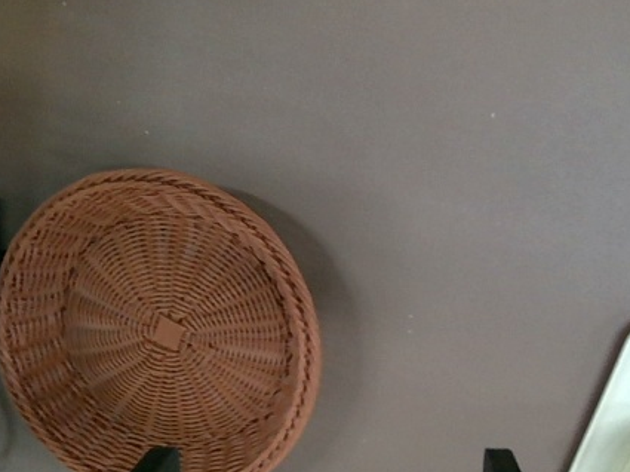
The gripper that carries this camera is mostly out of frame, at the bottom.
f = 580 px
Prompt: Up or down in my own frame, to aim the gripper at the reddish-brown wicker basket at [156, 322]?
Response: down

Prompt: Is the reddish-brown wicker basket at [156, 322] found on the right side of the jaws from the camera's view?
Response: No.

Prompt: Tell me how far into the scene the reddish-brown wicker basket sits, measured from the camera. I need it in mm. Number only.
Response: 517

